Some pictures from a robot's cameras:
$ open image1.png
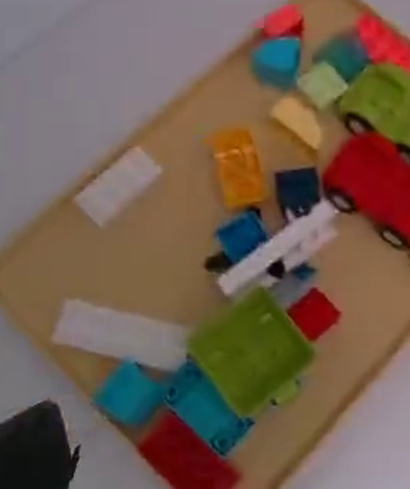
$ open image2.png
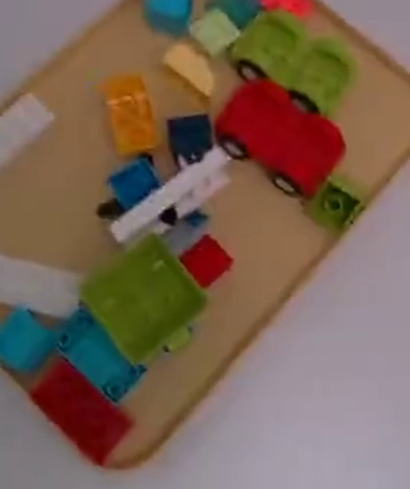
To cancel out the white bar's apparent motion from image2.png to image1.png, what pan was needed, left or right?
Right.

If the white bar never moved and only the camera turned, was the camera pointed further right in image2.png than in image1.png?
Yes.

